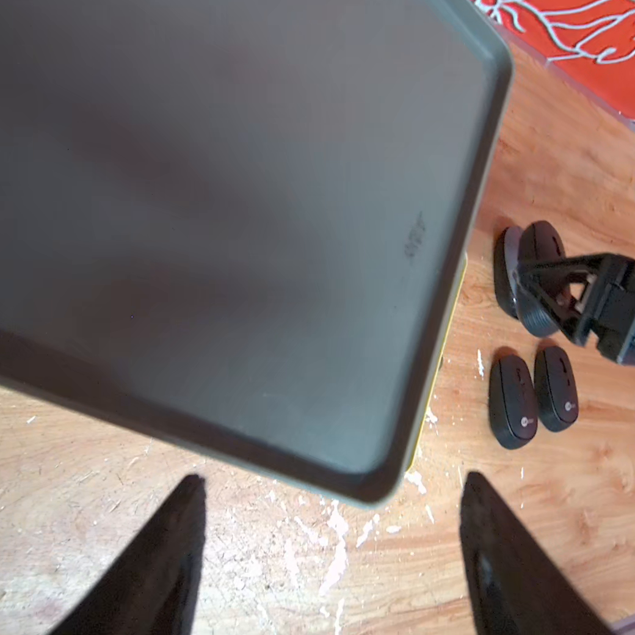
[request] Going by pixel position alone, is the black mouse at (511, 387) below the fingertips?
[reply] No.
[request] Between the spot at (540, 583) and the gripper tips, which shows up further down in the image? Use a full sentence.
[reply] In the image, the spot at (540, 583) appears further down.
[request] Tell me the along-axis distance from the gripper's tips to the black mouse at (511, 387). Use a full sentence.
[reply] The forward offset of the black mouse at (511, 387) from the gripper's fingertips along the approach axis is 0.295 m.
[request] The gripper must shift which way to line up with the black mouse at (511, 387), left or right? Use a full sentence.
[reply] To grasp the black mouse at (511, 387), the jaws have to slide right.
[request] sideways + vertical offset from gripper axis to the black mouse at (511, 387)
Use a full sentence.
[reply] The gripper should go 0.205 m to the right and 0.241 m down.
